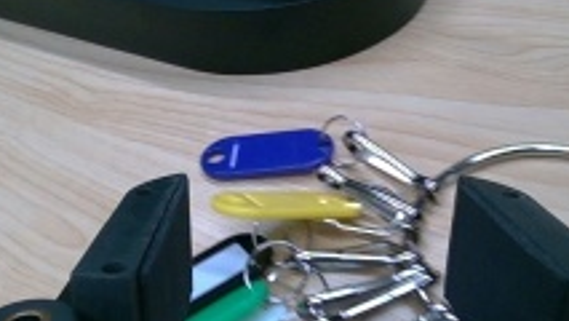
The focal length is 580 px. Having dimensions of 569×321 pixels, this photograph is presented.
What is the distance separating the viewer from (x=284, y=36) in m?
0.23

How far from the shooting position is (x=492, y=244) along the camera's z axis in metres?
0.09

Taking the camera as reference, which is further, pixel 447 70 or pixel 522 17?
pixel 522 17

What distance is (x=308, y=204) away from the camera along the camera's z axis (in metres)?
0.17

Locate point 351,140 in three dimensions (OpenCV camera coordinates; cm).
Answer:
(2.2, -0.6, 19.5)

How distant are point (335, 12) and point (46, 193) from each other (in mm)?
129

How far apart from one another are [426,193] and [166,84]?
0.405ft

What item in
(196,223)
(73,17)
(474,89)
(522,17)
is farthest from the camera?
(73,17)

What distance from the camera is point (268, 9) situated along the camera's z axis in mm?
225

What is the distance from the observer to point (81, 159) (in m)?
0.22

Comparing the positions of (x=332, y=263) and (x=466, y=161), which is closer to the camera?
(x=332, y=263)

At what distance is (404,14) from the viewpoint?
10.03 inches

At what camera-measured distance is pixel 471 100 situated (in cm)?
21.7

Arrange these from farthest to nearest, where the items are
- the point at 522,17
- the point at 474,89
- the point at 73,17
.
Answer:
the point at 73,17, the point at 522,17, the point at 474,89

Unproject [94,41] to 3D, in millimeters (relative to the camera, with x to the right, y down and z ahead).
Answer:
(-90, -56, 280)

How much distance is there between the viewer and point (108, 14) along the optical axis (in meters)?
0.26

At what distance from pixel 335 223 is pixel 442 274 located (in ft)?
0.11

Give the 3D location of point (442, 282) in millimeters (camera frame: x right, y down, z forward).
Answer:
(44, 34, 160)

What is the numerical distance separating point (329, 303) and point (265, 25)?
0.397 ft

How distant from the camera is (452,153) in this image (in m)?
0.20

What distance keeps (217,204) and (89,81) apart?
12.6 centimetres

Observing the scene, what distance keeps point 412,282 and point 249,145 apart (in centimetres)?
7.9

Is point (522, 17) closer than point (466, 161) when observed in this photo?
No
